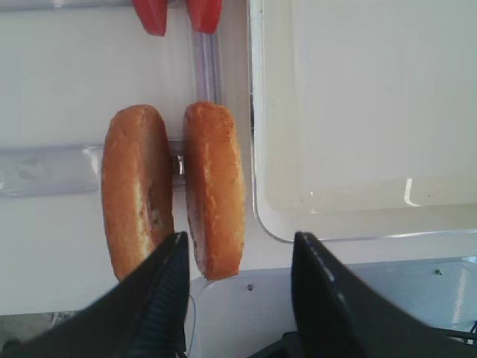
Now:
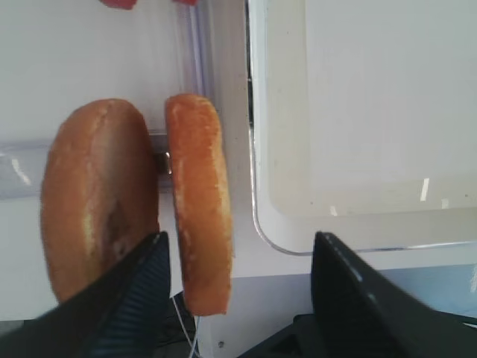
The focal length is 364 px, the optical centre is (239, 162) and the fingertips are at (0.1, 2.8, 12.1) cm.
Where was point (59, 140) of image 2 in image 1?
[113, 130]
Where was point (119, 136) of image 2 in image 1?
[153, 132]
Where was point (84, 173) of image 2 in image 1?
[134, 153]
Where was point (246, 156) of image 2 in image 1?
[247, 159]
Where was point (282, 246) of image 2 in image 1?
[277, 236]
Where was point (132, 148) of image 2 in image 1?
[159, 144]
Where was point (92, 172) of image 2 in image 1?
[139, 153]
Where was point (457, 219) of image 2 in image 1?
[423, 215]
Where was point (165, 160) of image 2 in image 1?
[177, 162]
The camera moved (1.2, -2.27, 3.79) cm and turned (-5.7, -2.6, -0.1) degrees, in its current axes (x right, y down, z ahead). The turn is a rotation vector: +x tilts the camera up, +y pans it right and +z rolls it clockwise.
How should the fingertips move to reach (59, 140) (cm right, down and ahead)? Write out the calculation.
Same point in image 1: (113, 130)
Lens distortion: small
With the camera's turn undone = (113, 130) rotated by (5.7, 2.6, 0.1) degrees = (130, 94)
Disparity in x = 130 - 59 = 71 px
Pixels from centre = 130 - 239 = -109 px
Depth = (focal length * move right - pixels from centre * move ahead) / disparity = (364 * 1.2 - (-109) * 3.79) / 71 = (436.8 - (-413.11)) / 71 = 849.91 / 71 = 12.0 cm
Right of the camera = (x - centre x) * depth / focal length = (59 - 239) * 12.0 / 364 = -5.9 cm
Down from the camera = (y - centre y) * depth / focal length = (140 - 162) * 12.0 / 364 = -0.7 cm
From the fingertips = (right, down, depth) - fingertips = (-5.9, -0.7, 12.0) - (0.1, 2.8, 12.1) = (-6.0, -3.5, -0.1) cm
Would the fingertips close on that exact spot? no
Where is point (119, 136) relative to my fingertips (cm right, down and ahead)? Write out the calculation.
Same point in image 1: (153, 132)
Lens distortion: small
With the camera's turn undone = (153, 132) rotated by (5.7, 2.6, 0.1) degrees = (169, 95)
Disparity in x = 169 - 119 = 50 px
Pixels from centre = 169 - 239 = -70 px
Depth = (focal length * move right - pixels from centre * move ahead) / disparity = (364 * 1.2 - (-70) * 3.79) / 50 = (436.8 - (-265.3)) / 50 = 702.1 / 50 = 14.0 cm
Right of the camera = (x - centre x) * depth / focal length = (119 - 239) * 14.0 / 364 = -4.6 cm
Down from the camera = (y - centre y) * depth / focal length = (136 - 162) * 14.0 / 364 = -1.0 cm
From the fingertips = (right, down, depth) - fingertips = (-4.6, -1.0, 14.0) - (0.1, 2.8, 12.1) = (-4.7, -3.8, 1.9) cm
Would the fingertips close on that exact spot? no
